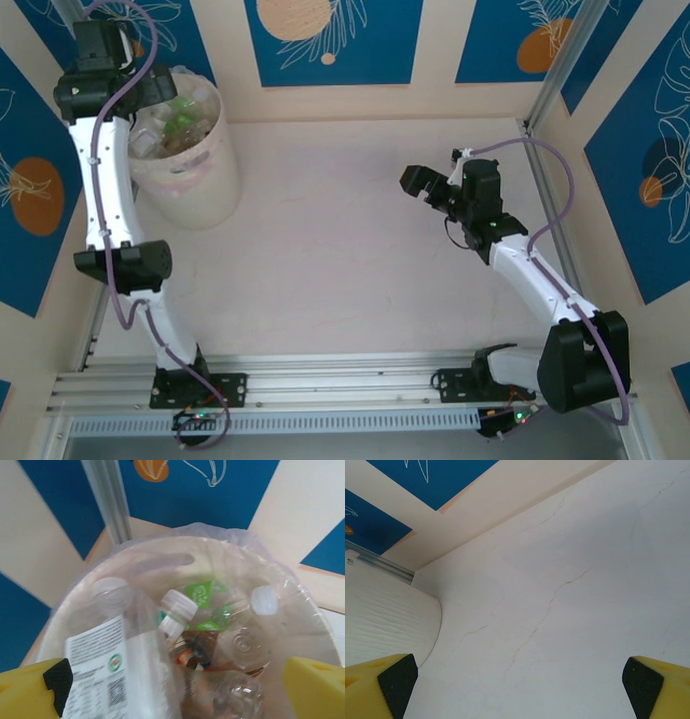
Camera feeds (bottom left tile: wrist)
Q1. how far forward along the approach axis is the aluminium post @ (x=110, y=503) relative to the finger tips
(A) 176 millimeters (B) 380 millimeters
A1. (B) 380 millimeters

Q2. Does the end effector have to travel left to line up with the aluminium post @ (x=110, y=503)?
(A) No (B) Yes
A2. (B) Yes

